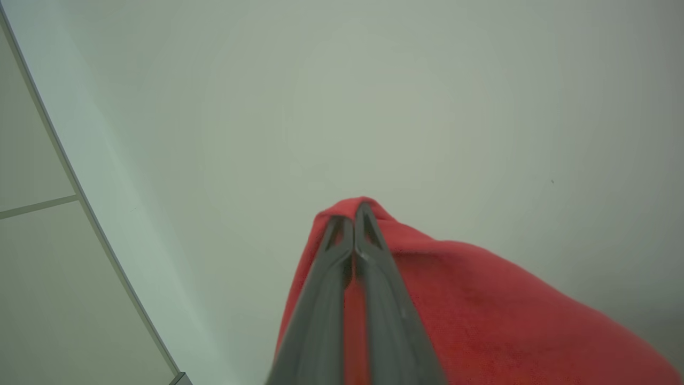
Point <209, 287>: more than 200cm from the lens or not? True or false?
false
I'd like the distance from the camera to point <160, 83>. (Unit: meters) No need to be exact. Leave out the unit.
0.64
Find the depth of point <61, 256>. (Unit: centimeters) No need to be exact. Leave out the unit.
53
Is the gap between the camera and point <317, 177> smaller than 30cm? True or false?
false
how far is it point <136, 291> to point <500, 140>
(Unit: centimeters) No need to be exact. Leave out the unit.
96
